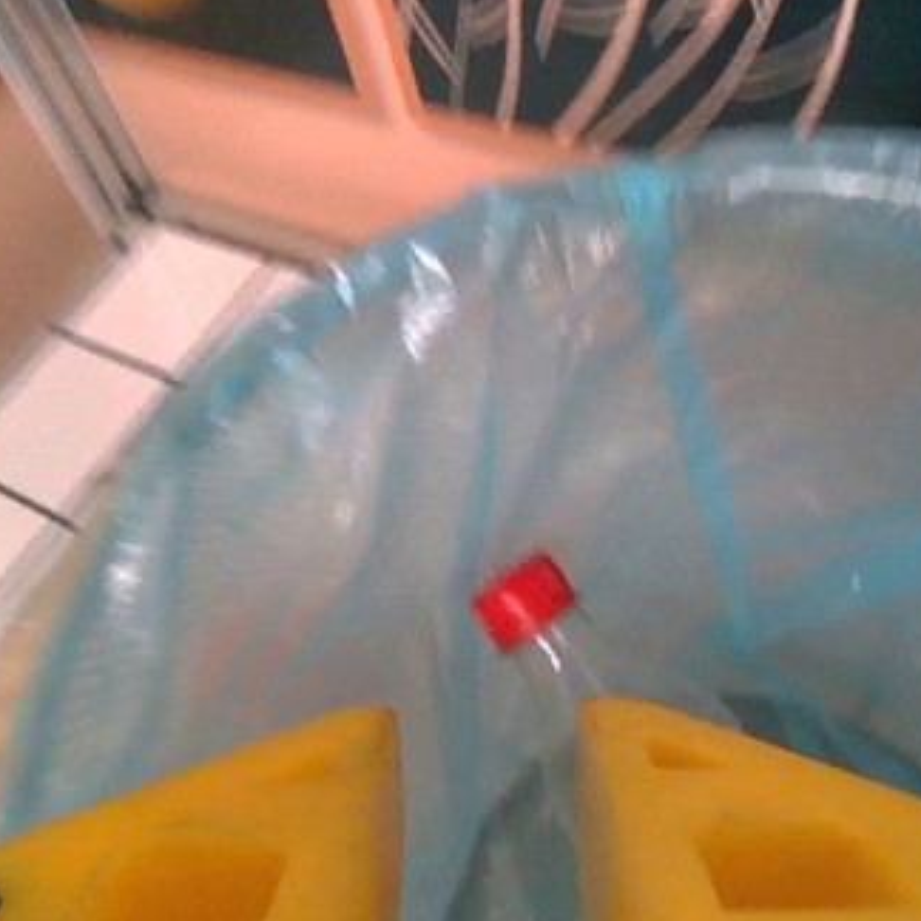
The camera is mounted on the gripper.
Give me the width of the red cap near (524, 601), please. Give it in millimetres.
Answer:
20 mm
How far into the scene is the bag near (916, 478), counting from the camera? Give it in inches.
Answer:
12.0 in
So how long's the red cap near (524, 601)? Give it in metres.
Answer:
0.031 m
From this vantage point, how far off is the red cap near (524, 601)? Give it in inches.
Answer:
13.5 in
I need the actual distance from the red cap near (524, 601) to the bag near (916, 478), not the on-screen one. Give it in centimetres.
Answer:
11.9 cm
